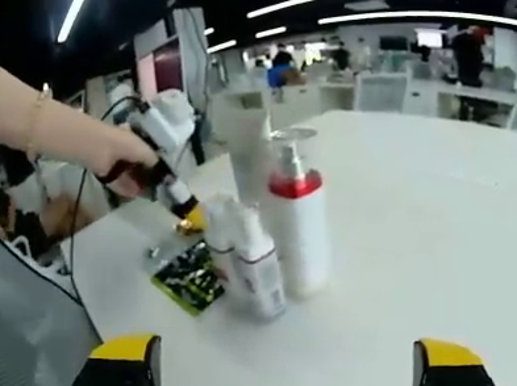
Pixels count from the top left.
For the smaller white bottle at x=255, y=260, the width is 35 millimetres.
